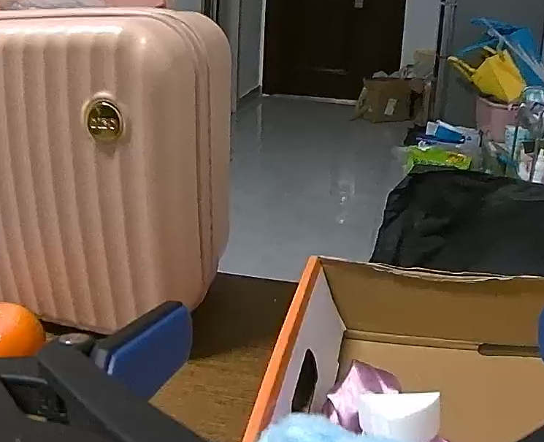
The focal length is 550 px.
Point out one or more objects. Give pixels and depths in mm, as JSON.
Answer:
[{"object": "open cardboard box", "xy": [516, 286], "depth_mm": 370}, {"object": "pink ribbed suitcase", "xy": [49, 166], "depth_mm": 343}, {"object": "white sponge wedge", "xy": [399, 410], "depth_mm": 249}]

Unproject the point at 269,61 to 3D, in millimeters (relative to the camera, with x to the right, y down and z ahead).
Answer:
(-41, -1379, 4615)

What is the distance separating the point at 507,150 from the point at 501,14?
0.846 metres

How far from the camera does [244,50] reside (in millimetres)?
4098

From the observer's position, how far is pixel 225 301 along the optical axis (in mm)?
466

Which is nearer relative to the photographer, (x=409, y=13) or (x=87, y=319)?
(x=87, y=319)

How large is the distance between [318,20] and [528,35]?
8.292ft

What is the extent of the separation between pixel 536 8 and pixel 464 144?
32.80 inches

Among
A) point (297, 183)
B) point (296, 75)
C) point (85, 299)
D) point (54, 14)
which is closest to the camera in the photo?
point (54, 14)

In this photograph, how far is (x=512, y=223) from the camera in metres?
1.049

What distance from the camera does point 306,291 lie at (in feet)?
1.160

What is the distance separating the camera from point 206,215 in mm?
399

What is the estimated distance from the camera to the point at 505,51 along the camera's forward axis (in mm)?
2251

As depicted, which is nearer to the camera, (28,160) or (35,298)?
(28,160)

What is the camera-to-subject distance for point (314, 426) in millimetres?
200

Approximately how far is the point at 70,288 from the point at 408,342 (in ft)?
0.846

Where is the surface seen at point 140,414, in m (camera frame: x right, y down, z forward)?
(-0.020, 0.029, 0.077)

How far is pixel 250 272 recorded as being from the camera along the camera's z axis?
6.678 feet
